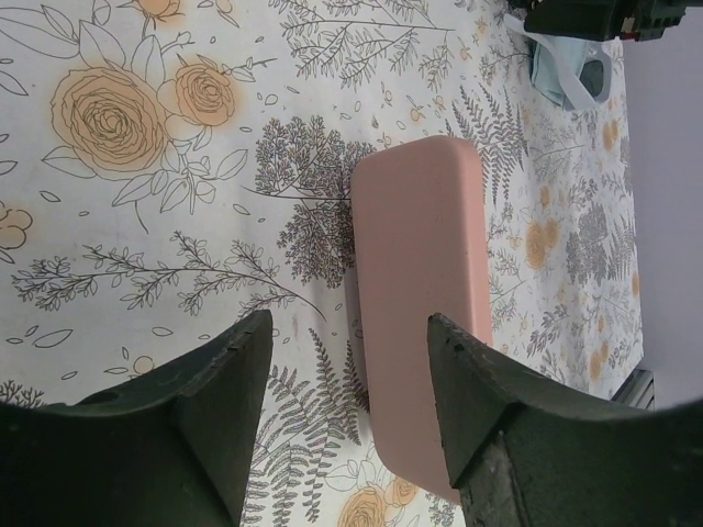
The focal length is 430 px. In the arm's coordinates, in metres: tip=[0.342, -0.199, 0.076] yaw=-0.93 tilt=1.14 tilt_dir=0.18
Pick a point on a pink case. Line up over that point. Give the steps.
Pink case: pixel (415, 191)
Spot straight below the gripper: (249, 317)
Error right in the image ≈ 0.042 m
Error up in the image ≈ 0.055 m
Image right, in the arm's axes = (cos(yaw), sin(yaw)) = (cos(-0.93), sin(-0.93)) = (0.598, -0.802)
Image up, in the arm's axes = (-sin(yaw), cos(yaw)) = (0.802, 0.598)
Move = error right × image right + error up × image up = 0.042 × (0.598, -0.802) + 0.055 × (0.802, 0.598) = (0.069, -0.001) m
Goal = tip + move = (0.342, -0.199) + (0.069, -0.001) = (0.411, -0.200) m
Length of the move = √(0.069² + (-0.001)²) = 0.069 m
Lined up to begin with (within 0.02 m)? 0.069 ≥ 0.02, so no
